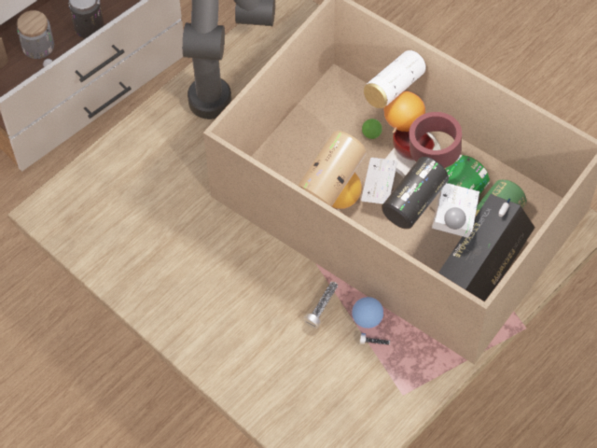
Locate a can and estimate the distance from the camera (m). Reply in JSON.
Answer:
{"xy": [415, 192], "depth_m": 2.614}

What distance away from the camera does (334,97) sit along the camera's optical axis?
297.4 cm

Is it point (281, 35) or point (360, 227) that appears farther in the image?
point (281, 35)

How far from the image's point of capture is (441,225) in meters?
2.658

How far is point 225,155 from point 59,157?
1.243 meters

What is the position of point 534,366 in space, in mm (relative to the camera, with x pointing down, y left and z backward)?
(335, -558, -3525)

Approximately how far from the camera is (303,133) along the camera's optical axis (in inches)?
115.39

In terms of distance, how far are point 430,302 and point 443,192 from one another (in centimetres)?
20.7

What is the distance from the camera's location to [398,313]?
8.926 feet

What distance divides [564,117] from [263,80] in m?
1.354

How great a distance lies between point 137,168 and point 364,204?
1.463 feet

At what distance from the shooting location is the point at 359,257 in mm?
2650

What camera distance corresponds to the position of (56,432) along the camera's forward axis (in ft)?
11.326

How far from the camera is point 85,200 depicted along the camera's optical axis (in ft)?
9.393

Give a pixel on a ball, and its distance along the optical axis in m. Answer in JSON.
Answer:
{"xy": [367, 313], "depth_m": 2.676}

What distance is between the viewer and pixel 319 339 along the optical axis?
2.710 metres

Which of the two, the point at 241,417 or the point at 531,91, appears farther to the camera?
the point at 531,91

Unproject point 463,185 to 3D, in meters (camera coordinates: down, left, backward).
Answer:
(-0.072, -0.306, -2.776)

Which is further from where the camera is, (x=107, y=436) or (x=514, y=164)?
(x=107, y=436)
